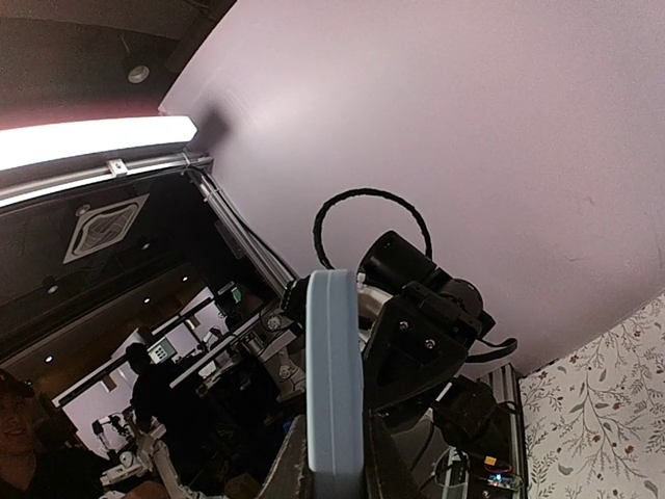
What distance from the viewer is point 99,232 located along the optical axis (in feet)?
10.758

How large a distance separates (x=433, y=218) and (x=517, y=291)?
0.211 metres

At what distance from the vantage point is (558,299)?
566 mm

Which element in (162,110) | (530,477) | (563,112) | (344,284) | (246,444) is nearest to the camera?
(344,284)

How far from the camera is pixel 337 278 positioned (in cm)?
8.6

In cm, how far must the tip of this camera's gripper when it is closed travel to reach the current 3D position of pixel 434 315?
15.0

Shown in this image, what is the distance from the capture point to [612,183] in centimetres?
47.6

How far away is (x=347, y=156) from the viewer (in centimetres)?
63.3

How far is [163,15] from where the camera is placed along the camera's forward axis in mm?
1925

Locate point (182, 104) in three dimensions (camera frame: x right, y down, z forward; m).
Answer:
(-0.351, -0.329, 0.722)

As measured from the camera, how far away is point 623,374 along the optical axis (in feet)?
1.238

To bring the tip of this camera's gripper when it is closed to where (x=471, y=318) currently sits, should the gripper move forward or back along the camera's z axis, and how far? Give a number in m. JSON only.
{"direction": "forward", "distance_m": 0.134}

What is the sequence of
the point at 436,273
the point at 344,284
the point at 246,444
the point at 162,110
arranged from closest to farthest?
the point at 344,284, the point at 436,273, the point at 162,110, the point at 246,444

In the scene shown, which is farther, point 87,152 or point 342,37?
point 342,37

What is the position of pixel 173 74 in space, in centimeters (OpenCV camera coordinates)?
(-131.4, -140.7, 244.6)

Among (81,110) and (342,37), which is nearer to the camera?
(342,37)

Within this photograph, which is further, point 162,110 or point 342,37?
point 162,110

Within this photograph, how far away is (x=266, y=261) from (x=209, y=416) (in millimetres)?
2890

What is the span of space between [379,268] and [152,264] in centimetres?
538.3

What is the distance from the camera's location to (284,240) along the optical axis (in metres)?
0.730

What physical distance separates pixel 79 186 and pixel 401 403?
0.518 meters

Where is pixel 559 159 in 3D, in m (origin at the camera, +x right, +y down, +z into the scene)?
(0.380, -0.148, 0.502)

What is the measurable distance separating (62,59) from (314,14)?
2.136 meters

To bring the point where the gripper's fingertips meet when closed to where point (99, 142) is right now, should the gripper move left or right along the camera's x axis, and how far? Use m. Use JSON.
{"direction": "left", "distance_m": 0.361}

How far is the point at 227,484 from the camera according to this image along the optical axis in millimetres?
2120

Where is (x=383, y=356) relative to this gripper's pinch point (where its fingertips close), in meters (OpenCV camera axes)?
(0.028, 0.012, 0.109)

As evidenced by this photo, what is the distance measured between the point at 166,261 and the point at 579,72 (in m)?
5.483
